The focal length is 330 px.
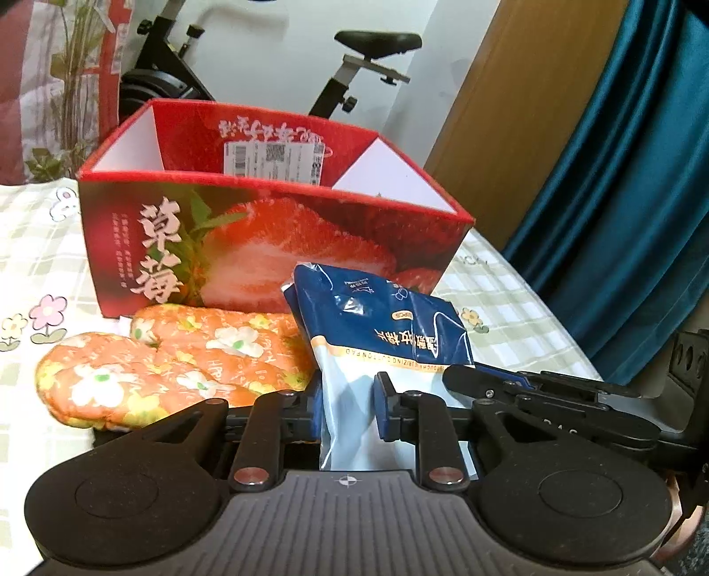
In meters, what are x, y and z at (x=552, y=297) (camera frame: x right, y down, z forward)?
(0.515, -0.008, 0.726)

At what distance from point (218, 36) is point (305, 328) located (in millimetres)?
1267

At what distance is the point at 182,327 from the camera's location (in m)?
0.21

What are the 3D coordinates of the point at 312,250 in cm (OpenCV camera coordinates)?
(-2.7, -3.7, 24.0)

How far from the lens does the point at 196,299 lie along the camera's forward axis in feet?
0.79

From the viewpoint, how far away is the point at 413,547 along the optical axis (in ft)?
0.14

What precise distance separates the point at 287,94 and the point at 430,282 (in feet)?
3.59

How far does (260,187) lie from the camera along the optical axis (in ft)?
0.63

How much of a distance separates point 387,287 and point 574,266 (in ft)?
2.28

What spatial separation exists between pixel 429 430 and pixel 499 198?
811 millimetres

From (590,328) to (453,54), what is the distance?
83.8 centimetres

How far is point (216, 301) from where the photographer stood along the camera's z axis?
0.811ft

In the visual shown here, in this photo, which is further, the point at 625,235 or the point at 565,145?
the point at 565,145

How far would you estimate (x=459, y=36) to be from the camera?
2.312ft

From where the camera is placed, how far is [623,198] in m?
0.52

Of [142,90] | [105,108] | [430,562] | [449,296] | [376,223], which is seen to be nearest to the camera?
[430,562]

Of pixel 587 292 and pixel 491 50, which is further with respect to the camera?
pixel 587 292

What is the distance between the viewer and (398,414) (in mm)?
101

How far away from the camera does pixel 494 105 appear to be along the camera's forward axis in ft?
1.92

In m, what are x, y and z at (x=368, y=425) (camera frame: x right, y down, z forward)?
(0.009, 0.057, 0.143)

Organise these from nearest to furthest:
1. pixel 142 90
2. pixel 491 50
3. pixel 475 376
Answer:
pixel 475 376 < pixel 491 50 < pixel 142 90

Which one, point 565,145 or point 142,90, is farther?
point 142,90

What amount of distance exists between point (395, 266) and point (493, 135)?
57.6 centimetres
